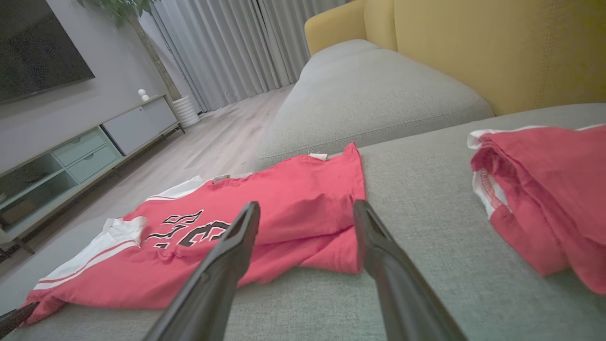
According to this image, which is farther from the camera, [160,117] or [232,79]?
[232,79]

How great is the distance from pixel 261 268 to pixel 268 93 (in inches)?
141.89

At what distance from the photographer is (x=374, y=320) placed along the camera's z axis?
14.4cm

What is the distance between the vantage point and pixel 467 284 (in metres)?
0.145

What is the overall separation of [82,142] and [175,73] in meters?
2.121

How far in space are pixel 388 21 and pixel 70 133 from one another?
2678 millimetres

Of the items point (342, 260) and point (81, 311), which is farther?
point (81, 311)

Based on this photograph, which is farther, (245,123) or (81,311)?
(245,123)

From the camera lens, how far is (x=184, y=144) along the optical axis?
2434mm

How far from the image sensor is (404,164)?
27.7cm

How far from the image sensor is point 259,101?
3.071 meters

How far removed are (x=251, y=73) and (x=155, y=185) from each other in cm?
251.5

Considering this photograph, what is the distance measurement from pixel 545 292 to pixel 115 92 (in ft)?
11.148

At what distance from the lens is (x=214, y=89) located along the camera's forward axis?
3.671 meters

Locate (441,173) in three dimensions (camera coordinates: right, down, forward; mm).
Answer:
(144, -17, 240)

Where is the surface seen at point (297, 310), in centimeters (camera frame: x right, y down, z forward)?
(-0.4, 8.6, 16.5)

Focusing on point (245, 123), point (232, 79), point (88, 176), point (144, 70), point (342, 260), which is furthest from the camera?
point (232, 79)

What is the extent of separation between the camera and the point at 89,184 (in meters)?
1.769

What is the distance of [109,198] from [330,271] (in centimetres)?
221.9

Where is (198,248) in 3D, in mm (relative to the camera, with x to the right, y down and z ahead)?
(-108, 61, 240)

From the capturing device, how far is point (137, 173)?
6.944ft

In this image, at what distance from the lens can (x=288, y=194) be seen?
11.21 inches

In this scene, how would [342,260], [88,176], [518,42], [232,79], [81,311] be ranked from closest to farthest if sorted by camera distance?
[342,260]
[81,311]
[518,42]
[88,176]
[232,79]
